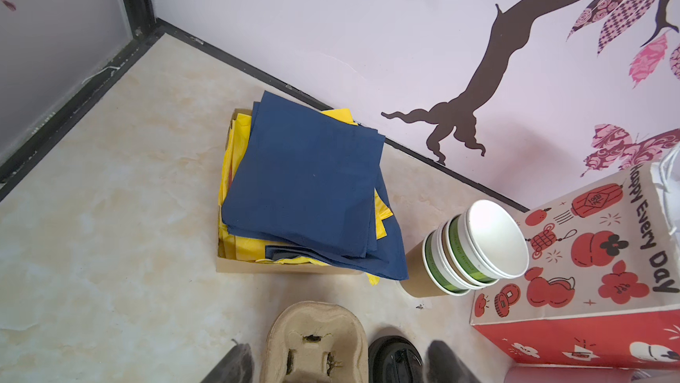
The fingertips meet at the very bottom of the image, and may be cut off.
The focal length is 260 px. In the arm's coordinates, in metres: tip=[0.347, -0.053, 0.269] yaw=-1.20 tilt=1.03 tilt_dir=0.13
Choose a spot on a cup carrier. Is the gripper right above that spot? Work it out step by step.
Cup carrier: at (315, 377)
Where the gripper would land: (263, 367)
Offset right in the picture ≈ 0.063 m
Offset up in the picture ≈ -0.008 m
Picture right, in the arm's axes = (cos(yaw), sin(yaw)) = (cos(-1.20), sin(-1.20)) = (0.362, -0.932)
Picture up, in the arm's axes = (-sin(yaw), cos(yaw)) = (0.932, 0.362)
Move = offset right × picture right + offset up × picture up = 0.063 × (0.362, -0.932) + (-0.008) × (0.932, 0.362) = (0.015, -0.062) m
Target = tip + move = (0.347, -0.053) + (0.015, -0.062) = (0.362, -0.115) m
Distance to move = √(0.015² + (-0.062)²) = 0.064 m
Lined up (within 0.02 m)? 0.064 ≥ 0.02, so no
